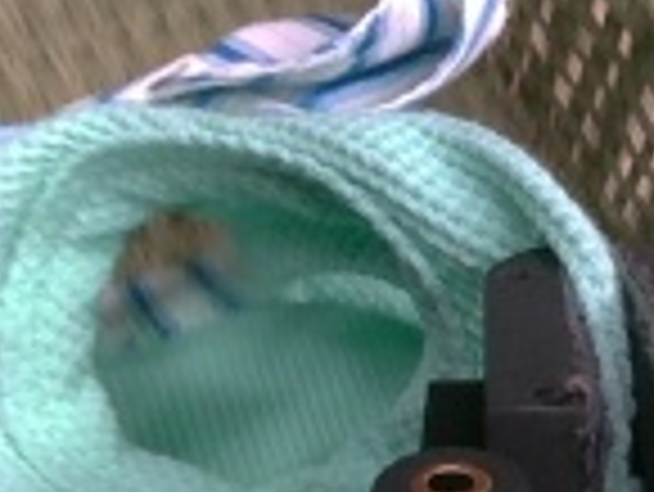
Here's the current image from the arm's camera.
Which is at a greater distance from the camera, the spot at pixel 241,20 or the spot at pixel 169,413?
Answer: spot at pixel 241,20
Depth reading at the green cloth at 611,286? (in centimeters)
Write N/A for anything that's not in the picture.
Answer: 10.1
How much distance separates the camera from the spot at pixel 570,255? (in centimeters)
Answer: 10.4
